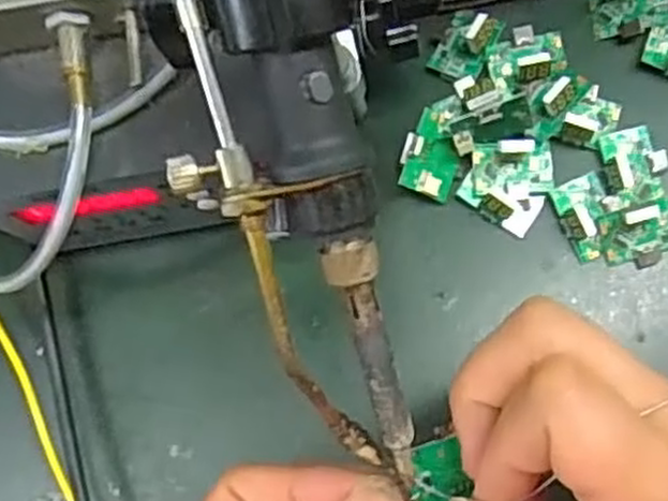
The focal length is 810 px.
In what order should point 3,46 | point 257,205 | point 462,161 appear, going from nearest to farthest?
point 257,205 < point 3,46 < point 462,161

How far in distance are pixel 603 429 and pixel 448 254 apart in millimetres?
152

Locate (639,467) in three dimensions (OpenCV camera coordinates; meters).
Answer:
(0.065, 0.046, 0.163)

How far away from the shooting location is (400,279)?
0.314 metres

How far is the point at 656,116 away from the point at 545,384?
0.592 feet

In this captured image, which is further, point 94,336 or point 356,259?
point 94,336

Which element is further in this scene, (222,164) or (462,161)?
(462,161)

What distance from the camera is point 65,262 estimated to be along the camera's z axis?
33.7cm

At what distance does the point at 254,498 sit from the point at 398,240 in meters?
0.128

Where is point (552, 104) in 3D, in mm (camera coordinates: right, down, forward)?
(81, -54, 296)

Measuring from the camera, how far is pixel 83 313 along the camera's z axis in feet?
1.096

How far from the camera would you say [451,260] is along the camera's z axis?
31.2 cm

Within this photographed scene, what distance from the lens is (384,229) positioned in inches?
12.35

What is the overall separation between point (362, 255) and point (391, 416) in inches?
1.63

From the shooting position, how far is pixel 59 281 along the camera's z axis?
33.6cm

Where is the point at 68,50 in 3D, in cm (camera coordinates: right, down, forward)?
(-7.4, -5.6, 25.5)

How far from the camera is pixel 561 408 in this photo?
0.544 feet

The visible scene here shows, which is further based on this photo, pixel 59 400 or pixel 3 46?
pixel 59 400

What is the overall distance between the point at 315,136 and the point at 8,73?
139 millimetres

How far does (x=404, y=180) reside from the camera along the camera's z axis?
0.307m

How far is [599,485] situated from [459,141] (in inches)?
6.52

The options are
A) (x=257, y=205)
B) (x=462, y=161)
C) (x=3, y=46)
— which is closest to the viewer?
(x=257, y=205)

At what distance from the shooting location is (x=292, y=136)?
0.178 meters
